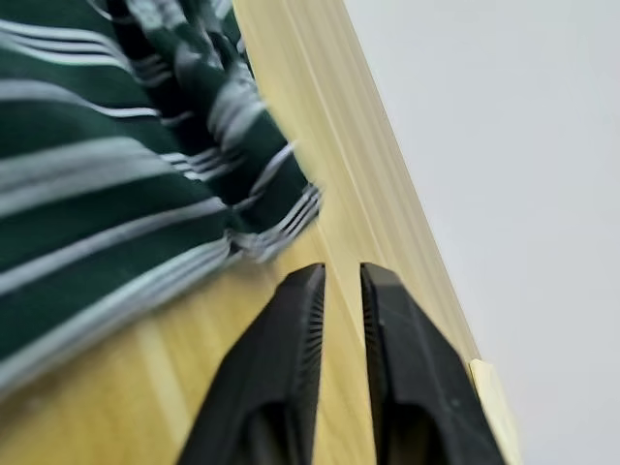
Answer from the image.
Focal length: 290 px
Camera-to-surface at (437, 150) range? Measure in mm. About 570mm.
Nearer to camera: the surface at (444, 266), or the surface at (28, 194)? The surface at (28, 194) is closer.
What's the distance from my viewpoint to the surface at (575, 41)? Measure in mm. I'd estimate 460mm.
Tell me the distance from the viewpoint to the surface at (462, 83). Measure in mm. Close to 535mm.
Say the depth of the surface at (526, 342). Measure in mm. Roughly 551mm.
